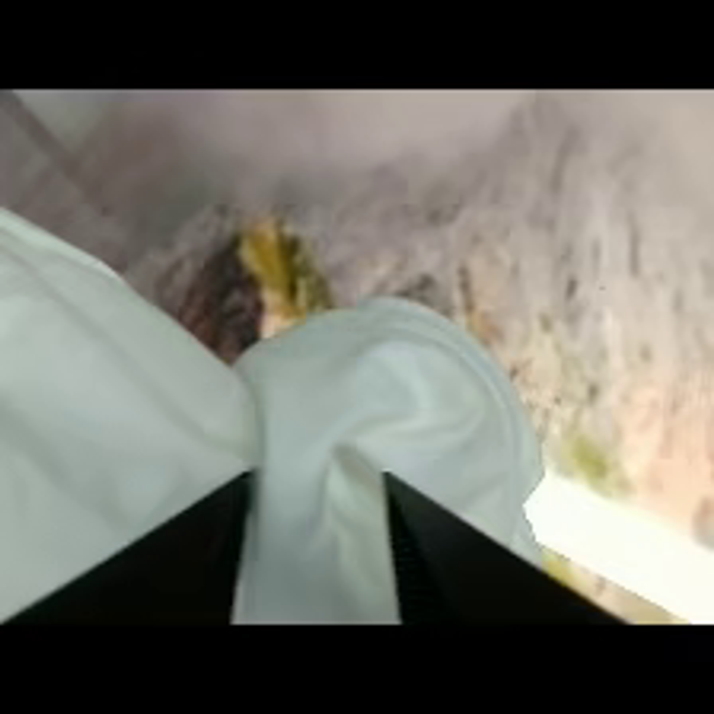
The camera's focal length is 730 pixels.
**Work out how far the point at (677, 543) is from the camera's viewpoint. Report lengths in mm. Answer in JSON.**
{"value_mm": 274}

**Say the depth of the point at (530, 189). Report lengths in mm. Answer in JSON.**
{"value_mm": 318}

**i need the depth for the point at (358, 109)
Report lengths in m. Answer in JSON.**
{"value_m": 0.344}

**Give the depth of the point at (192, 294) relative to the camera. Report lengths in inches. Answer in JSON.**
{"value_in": 13.3}

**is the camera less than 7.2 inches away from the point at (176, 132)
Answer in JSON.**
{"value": false}

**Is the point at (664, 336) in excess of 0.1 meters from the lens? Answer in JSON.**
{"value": true}

